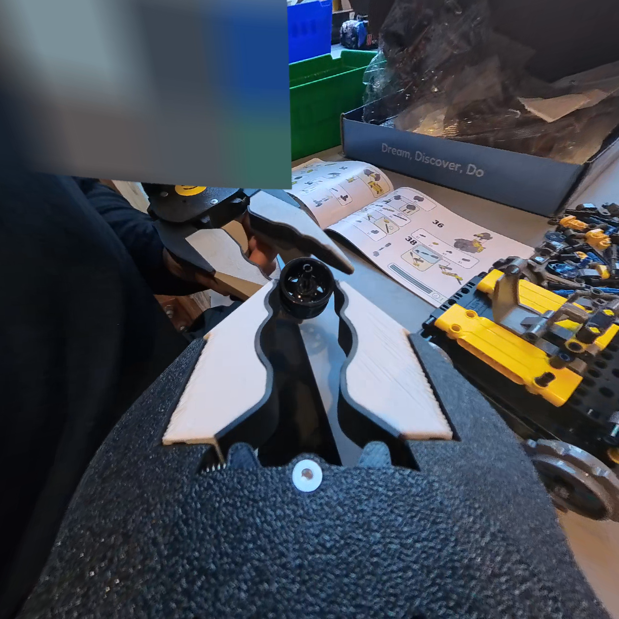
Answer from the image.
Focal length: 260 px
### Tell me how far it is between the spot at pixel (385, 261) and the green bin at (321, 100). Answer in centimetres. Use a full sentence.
The straight-line distance between the spot at pixel (385, 261) and the green bin at (321, 100) is 33.2 cm.

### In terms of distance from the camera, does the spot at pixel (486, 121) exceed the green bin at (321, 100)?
no

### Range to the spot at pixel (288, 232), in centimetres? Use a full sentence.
Judging by eye, the spot at pixel (288, 232) is 19.2 cm from the camera.

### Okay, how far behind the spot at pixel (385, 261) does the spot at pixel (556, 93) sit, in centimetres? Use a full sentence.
The spot at pixel (556, 93) is farther from the camera than the spot at pixel (385, 261) by 4.2 cm.

